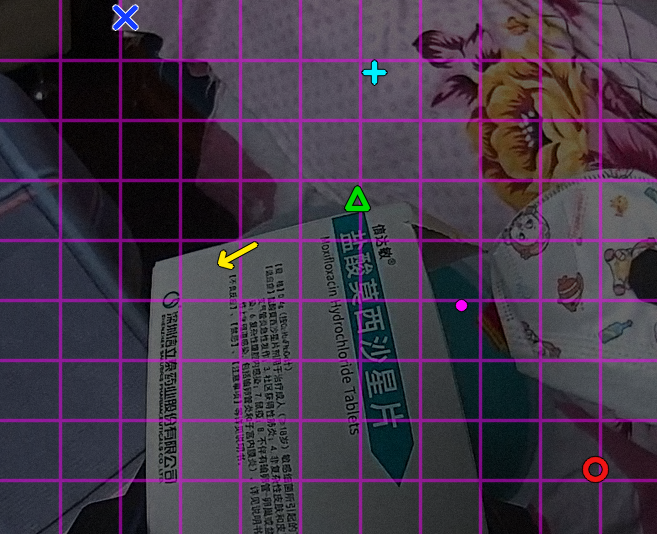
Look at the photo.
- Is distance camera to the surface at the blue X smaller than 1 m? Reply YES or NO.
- YES
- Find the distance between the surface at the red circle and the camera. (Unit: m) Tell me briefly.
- 0.353 m from the camera.
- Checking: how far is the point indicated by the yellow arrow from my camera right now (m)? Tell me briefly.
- Estimated at 0.116 m.
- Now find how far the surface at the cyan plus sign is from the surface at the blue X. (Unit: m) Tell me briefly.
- Approximately 0.349 m.
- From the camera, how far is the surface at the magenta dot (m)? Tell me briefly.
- About 0.373 m from the camera.
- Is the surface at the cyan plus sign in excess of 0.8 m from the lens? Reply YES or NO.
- NO
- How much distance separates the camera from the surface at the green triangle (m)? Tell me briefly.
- 0.401 m, roughly.
